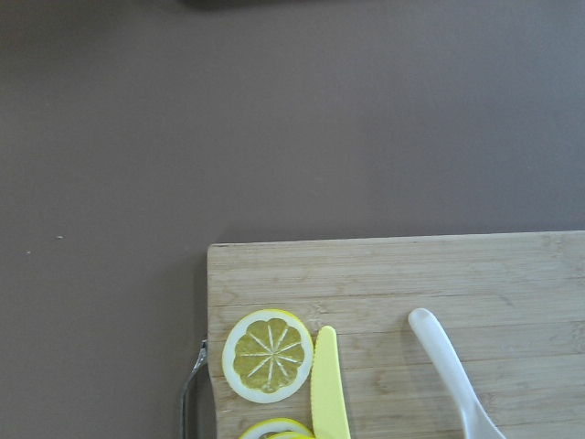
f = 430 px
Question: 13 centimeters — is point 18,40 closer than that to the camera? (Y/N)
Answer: N

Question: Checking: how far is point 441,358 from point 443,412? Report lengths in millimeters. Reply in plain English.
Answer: Straight-line distance, point 441,358 to point 443,412: 44 millimeters.

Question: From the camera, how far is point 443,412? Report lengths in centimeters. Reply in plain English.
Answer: The camera is separated from point 443,412 by 28 centimeters.

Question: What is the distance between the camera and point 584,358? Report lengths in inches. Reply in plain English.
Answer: Seen from the camera, point 584,358 lies at a depth of 12 inches.

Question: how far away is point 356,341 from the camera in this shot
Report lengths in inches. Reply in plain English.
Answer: In this image, the depth of point 356,341 is roughly 11 inches.

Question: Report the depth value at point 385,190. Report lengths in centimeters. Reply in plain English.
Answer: Point 385,190 has a depth from the camera of 31 centimeters.

